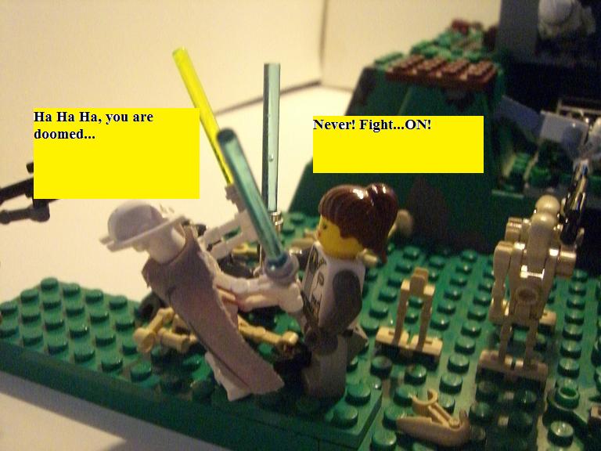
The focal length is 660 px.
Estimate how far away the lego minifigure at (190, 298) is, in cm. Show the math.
Edges: (125, 202), (279, 389)
Actual size ≈ 5.1 cm
Apparent size = √((279 − 125)² + (389 − 202)²) = 242 px
Depth = focal length × actual size ÷ apparent size = 660 × 5.1 ÷ 242 = 13.9 cm
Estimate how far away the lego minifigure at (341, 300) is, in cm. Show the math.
Edges: (369, 184), (314, 398)
Actual size ≈ 4.6 cm
Apparent size = √((369 − 314)² + (398 − 184)²) = 221 px
Depth = focal length × actual size ÷ apparent size = 660 × 4.6 ÷ 221 = 13.7 cm
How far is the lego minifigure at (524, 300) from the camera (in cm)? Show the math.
Edges: (550, 194), (505, 376)
Actual size ≈ 4.2 cm
Apparent size = √((550 − 505)² + (376 − 194)²) = 187 px
Depth = focal length × actual size ÷ apparent size = 660 × 4.2 ÷ 187 = 14.8 cm
